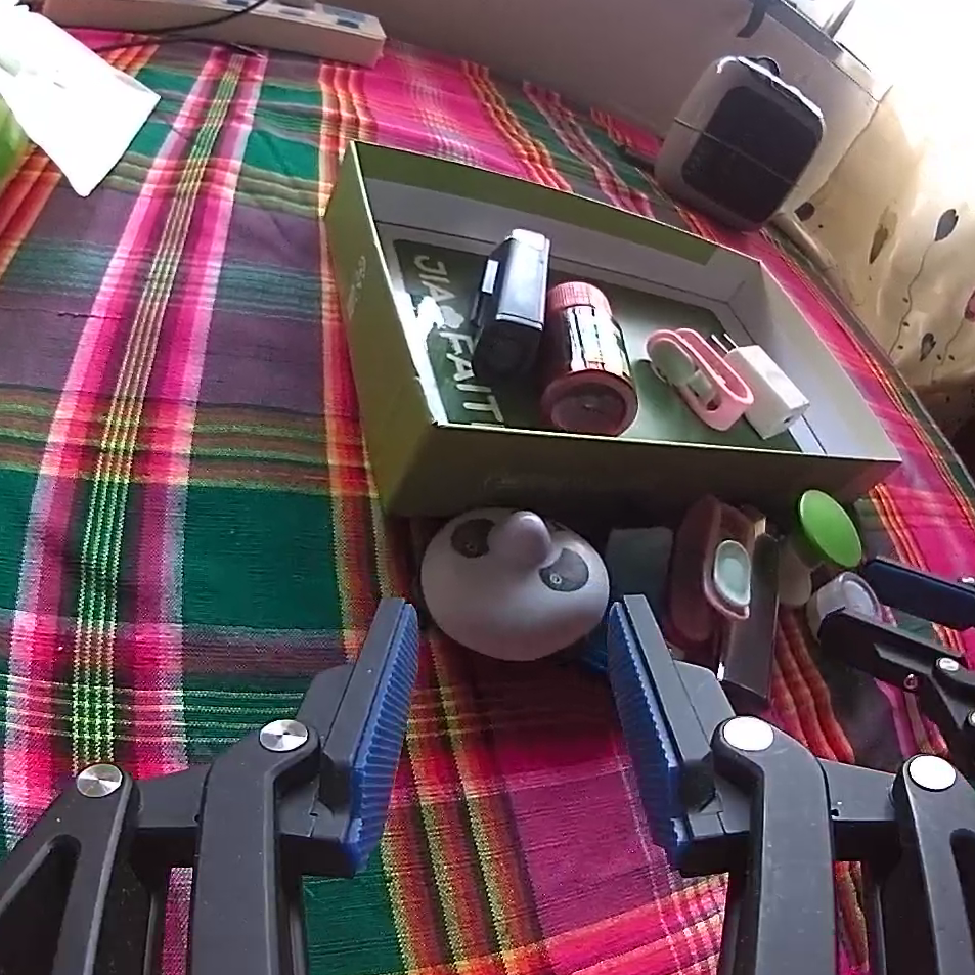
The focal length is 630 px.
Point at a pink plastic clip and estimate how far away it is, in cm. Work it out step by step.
Location: (716, 396)
Opposite edges: (659, 330), (738, 419)
Size in the image = sqrt((738 - 659)**2 + (419 - 330)**2) = 119 px
Real size ~ 5.0 cm
Depth = focal length * real size / size in the image = 630 * 5.0 / 119 = 26.5 cm
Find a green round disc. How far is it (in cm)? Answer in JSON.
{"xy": [830, 534], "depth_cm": 19.8}
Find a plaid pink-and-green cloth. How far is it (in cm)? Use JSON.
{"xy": [35, 501], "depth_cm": 11.7}
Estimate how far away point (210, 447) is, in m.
0.15
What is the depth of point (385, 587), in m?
0.15
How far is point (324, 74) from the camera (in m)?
0.35
